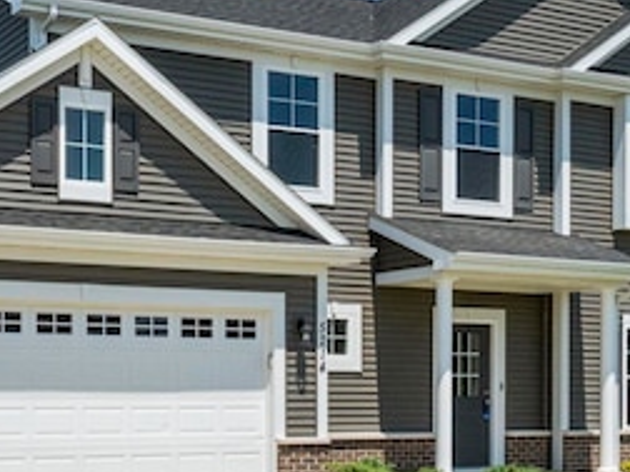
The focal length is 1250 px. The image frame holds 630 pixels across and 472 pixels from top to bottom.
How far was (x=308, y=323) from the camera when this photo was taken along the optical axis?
16.2 metres

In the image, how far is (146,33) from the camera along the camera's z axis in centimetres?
1642

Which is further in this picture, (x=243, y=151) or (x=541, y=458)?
(x=541, y=458)

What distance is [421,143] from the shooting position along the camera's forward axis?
60.7 ft

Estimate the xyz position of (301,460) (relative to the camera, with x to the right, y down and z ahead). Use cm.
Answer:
(-18, 290, 1608)

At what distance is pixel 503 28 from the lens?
19588 millimetres

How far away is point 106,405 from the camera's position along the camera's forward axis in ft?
48.1

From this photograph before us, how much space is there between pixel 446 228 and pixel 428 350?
5.86 feet

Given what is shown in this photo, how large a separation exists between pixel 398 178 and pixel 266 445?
4621 mm

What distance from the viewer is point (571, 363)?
19.4m

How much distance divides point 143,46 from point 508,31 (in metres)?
6.14

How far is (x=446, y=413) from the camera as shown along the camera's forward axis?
17.2m

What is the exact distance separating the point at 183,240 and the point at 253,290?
142cm

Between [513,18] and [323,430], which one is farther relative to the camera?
[513,18]

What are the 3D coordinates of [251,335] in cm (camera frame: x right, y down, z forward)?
(-81, 127, 1586)

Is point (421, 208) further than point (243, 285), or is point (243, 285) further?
point (421, 208)

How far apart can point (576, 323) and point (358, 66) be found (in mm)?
5257

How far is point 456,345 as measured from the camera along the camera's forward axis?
18852 mm

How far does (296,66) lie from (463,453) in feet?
20.6

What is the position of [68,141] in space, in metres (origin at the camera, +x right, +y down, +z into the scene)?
(-2.94, -1.14, 14.72)

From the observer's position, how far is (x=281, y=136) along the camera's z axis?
17.4 meters
